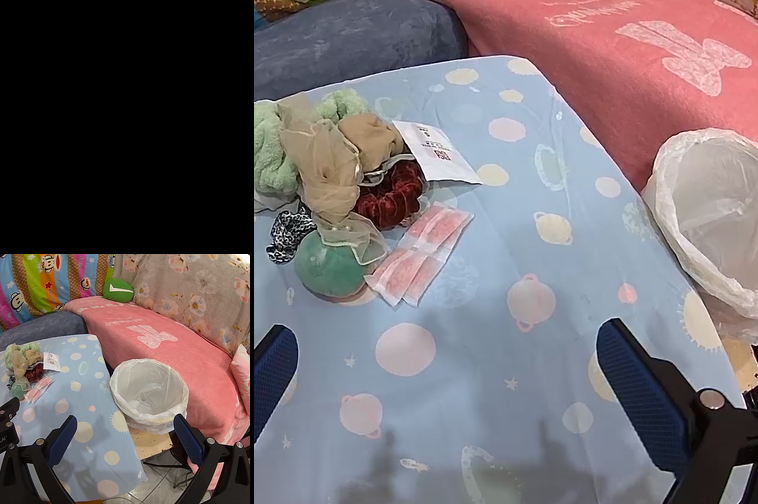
### Figure out whether the white printed packet at x=437, y=152 or the spot at pixel x=462, y=479 is nearer the camera.
The spot at pixel x=462, y=479.

### Who is nearer to the camera, the green ball at x=329, y=268 or the spot at pixel x=574, y=497?
The spot at pixel x=574, y=497, it seems.

### Depth estimate for the spot at pixel x=558, y=474, please.
Close to 233 millimetres.

### I'd like the distance from the camera to the blue spotted tablecloth at x=443, y=367.
Estimated at 274 millimetres.

### When you look at this photo, can you tell me which of the two, the spot at pixel x=462, y=90 or the spot at pixel x=560, y=445, is positioned farther away from the camera that took it?
Farther: the spot at pixel x=462, y=90

### How far is the white printed packet at x=437, y=152 away from the blue spotted tablecloth at x=443, y=367?
Close to 216 millimetres.

### How far is the spot at pixel x=366, y=92 away from the green ball at x=329, y=268?
Approximately 321 millimetres.

### The spot at pixel x=558, y=474 from the spot at pixel x=462, y=90, distance?
They're about 474 millimetres apart.

